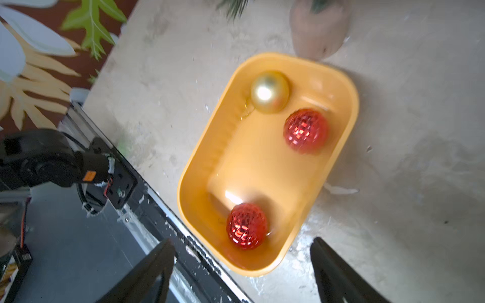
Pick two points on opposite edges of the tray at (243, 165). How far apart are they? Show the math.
True size ~ 24.3 cm
Edges: (213, 254), (312, 62)
Size in pixels = sqrt((312 - 213)**2 + (254 - 62)**2) = 216 px
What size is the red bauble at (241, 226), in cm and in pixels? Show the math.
True size ~ 5.3 cm
Edges: (226, 226), (267, 226)
Size in pixels = 267 - 226 = 41 px
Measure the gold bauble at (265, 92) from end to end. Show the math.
True size ~ 5.4 cm
Edges: (250, 92), (289, 92)
Size in pixels = 289 - 250 = 39 px
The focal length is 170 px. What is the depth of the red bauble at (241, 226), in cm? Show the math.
Depth = focal length * true size / size in pixels = 170 * 5.3 / 41 = 22.0 cm
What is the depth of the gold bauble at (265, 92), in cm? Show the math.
Depth = focal length * true size / size in pixels = 170 * 5.4 / 39 = 23.5 cm
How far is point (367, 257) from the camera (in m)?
0.202
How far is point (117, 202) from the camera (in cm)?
36.4
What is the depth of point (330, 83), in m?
0.202
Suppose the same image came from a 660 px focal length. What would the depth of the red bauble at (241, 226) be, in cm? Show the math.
Depth = focal length * true size / size in pixels = 660 * 5.3 / 41 = 85.3 cm
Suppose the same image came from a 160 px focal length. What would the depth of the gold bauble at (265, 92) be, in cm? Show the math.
Depth = focal length * true size / size in pixels = 160 * 5.4 / 39 = 22.2 cm
